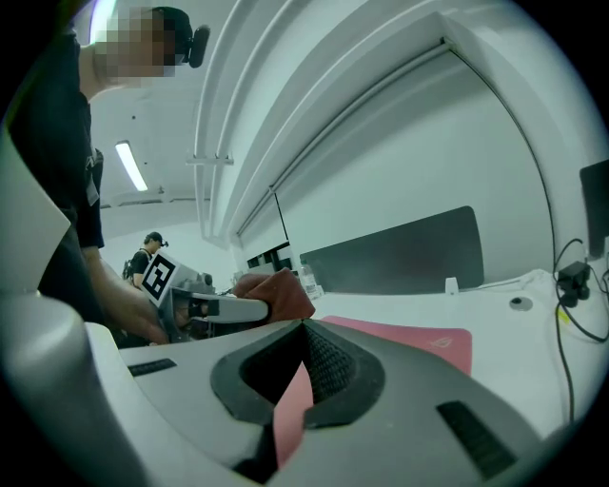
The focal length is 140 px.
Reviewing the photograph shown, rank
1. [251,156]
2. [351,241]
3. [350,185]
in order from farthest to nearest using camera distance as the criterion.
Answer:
[251,156] → [350,185] → [351,241]

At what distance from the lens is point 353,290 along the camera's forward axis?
0.616m

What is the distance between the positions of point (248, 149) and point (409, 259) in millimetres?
1414

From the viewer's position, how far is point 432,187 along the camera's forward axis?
0.492 meters

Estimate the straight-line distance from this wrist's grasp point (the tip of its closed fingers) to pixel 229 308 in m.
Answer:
0.099

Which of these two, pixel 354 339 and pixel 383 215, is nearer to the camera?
pixel 354 339

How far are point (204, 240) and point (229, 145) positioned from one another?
9.376 feet

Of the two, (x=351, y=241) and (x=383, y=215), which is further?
(x=383, y=215)

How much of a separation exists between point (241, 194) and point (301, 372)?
1.968 metres

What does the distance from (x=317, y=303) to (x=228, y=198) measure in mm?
1848

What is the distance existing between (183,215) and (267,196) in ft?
10.144

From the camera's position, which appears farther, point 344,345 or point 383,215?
point 383,215

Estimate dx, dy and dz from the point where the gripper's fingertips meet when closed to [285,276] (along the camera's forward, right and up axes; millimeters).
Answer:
(81, -18, 12)

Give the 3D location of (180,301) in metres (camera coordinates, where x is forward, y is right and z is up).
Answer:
(0.140, -0.154, -0.069)

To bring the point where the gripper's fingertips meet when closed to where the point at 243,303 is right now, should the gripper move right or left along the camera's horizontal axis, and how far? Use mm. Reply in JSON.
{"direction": "left", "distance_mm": 69}

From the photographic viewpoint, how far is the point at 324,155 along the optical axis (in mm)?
910

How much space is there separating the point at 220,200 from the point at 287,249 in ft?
4.363

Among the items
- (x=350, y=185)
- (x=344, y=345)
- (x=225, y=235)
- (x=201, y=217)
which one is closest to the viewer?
(x=344, y=345)

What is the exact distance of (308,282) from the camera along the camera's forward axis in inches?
28.95

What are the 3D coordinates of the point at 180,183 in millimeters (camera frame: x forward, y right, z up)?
(2643, -2957, 1497)

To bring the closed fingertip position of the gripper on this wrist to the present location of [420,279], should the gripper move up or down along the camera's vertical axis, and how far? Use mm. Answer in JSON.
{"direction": "down", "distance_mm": 57}

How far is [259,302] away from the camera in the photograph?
17.1 cm

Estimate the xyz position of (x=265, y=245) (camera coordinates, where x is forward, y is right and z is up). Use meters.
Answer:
(1.929, -0.540, -0.002)

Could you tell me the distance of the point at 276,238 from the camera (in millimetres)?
1645

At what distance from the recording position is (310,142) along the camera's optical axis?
95.4 cm

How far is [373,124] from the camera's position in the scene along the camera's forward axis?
1.986 feet

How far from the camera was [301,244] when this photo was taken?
130.6 cm
